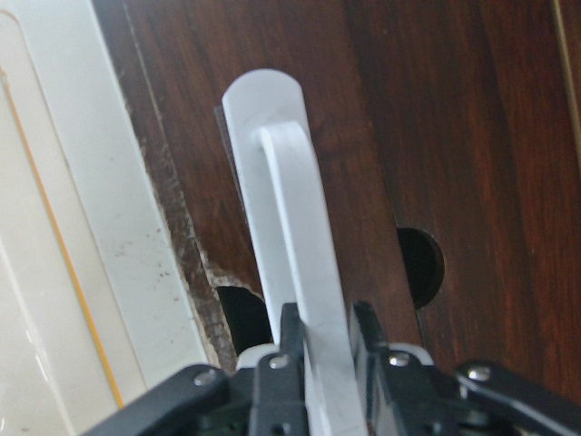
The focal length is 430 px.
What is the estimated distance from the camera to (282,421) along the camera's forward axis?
81 millimetres

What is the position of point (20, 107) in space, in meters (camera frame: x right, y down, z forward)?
(-0.103, -0.041, 0.158)

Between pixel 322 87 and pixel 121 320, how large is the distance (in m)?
0.125

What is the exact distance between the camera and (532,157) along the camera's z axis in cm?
19.5

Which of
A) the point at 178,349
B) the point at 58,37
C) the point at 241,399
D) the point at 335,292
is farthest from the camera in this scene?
the point at 178,349

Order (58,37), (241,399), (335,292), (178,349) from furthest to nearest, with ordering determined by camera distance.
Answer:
1. (178,349)
2. (58,37)
3. (335,292)
4. (241,399)

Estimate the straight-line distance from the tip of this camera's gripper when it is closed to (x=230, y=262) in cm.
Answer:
4.5

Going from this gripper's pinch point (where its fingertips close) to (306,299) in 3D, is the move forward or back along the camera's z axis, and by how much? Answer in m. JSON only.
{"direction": "back", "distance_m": 0.025}

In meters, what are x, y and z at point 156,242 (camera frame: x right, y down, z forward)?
(-0.057, 0.011, 0.172)

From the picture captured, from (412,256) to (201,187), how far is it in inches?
3.79

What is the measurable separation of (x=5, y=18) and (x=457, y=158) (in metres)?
0.187

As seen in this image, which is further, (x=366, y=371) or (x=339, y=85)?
(x=339, y=85)

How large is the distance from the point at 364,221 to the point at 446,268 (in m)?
0.049

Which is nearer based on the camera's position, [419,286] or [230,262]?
[230,262]

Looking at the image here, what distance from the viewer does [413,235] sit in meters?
0.189

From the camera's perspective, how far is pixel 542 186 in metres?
0.198

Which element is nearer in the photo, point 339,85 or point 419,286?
point 339,85

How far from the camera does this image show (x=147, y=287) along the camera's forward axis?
17.4cm

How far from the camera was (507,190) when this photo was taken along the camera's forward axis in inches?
7.67

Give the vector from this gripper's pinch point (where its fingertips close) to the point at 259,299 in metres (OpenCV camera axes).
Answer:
(-0.027, -0.004, 0.018)

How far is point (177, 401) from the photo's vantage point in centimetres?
9.5

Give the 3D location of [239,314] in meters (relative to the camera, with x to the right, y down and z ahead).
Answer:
(-0.024, 0.041, 0.176)

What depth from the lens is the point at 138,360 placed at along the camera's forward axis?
0.579ft

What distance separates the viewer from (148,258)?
0.566ft

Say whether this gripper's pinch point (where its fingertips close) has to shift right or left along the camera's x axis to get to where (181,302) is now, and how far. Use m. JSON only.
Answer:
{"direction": "left", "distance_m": 0.060}

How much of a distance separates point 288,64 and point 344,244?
2.97 inches

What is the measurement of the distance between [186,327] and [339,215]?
0.079m
